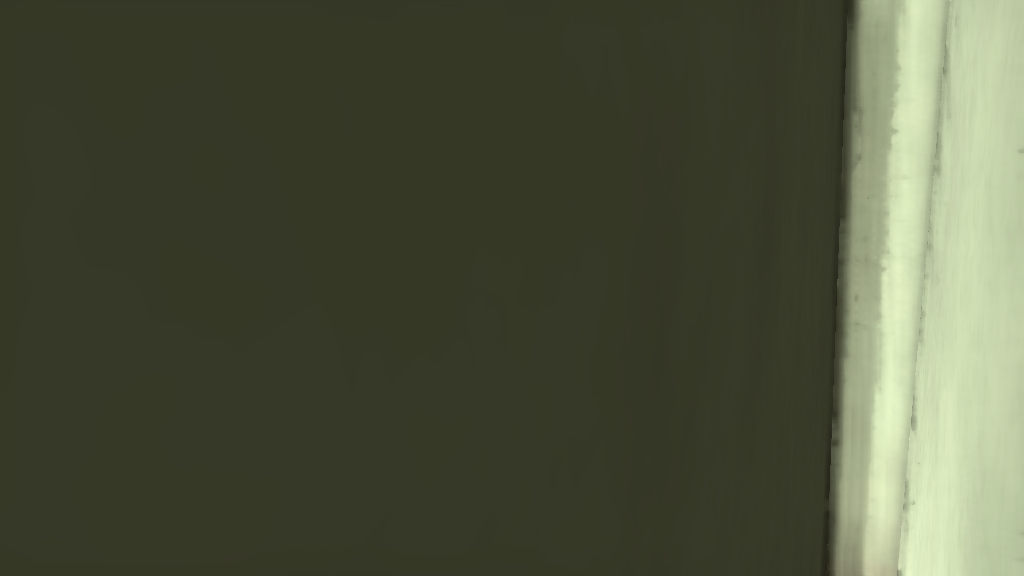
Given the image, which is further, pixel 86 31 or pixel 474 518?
pixel 474 518

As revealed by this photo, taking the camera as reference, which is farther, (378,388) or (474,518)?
(474,518)

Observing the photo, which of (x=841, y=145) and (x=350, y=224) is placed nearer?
(x=350, y=224)

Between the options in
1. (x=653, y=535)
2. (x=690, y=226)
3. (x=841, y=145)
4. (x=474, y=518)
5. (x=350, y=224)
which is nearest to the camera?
(x=350, y=224)

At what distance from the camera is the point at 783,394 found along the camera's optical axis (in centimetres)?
62.8

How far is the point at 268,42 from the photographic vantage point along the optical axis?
3.22 inches

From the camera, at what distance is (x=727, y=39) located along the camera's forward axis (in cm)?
32.1

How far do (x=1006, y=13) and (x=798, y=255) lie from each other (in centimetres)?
27.8

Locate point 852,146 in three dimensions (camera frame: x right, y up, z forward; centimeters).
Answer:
(66.5, 27.6, 140.5)

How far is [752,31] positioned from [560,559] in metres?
0.31

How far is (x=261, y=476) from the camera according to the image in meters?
0.08

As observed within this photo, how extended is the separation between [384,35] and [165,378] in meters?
0.06

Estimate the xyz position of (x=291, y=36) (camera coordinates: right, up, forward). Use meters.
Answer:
(-0.026, 0.030, 0.085)

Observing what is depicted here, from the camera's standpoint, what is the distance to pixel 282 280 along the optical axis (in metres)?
0.09

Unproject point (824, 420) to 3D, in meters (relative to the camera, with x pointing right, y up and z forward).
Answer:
(0.580, -0.246, 1.335)

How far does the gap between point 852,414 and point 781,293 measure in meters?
1.25

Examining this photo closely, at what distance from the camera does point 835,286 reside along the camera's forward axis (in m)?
1.46

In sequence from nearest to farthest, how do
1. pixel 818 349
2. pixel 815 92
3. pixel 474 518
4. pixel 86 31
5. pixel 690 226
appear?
pixel 86 31
pixel 474 518
pixel 690 226
pixel 815 92
pixel 818 349

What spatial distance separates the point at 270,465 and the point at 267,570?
0.042 feet

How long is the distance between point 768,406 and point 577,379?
15.86 inches

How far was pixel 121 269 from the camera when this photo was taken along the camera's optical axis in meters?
0.07

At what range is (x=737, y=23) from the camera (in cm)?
34.1

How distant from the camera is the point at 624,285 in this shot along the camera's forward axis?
0.20 meters
